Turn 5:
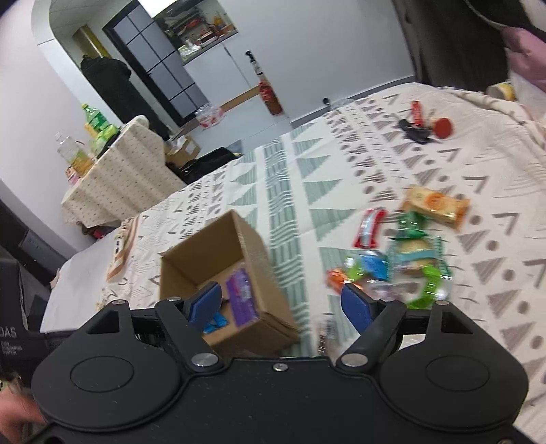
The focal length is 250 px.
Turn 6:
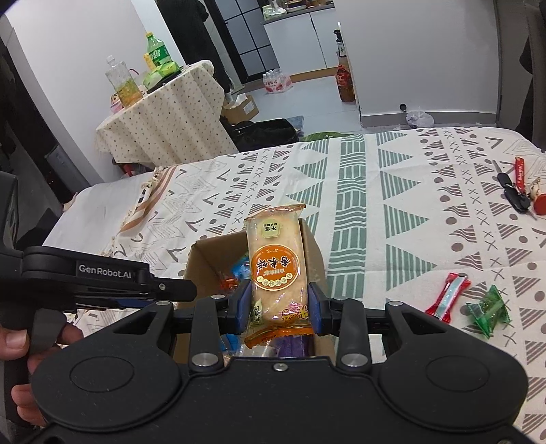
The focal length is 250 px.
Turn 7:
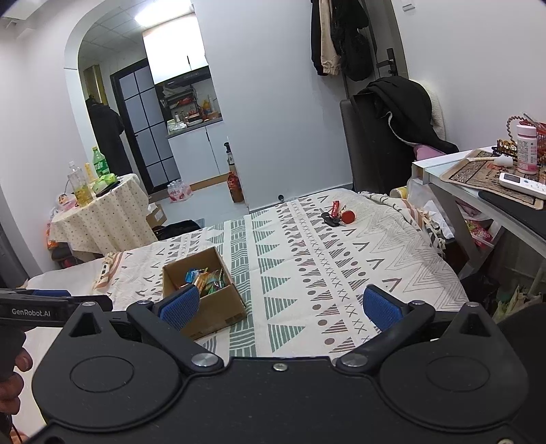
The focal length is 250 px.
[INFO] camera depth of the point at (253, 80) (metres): 1.584
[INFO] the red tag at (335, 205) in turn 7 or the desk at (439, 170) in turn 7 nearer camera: desk
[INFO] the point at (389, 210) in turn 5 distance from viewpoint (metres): 0.360
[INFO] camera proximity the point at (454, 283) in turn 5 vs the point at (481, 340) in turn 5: point at (481, 340) in turn 5
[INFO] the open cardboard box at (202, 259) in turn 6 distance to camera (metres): 0.334
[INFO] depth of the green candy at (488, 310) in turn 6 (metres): 0.199
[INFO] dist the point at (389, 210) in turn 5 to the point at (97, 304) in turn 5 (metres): 0.794
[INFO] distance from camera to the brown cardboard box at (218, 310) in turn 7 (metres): 0.483
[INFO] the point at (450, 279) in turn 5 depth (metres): 0.240
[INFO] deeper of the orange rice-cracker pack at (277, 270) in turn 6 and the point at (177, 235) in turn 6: point at (177, 235) in turn 6
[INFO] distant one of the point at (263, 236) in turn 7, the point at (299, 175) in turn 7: point at (299, 175) in turn 7
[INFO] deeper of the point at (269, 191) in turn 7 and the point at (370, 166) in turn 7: point at (269, 191) in turn 7
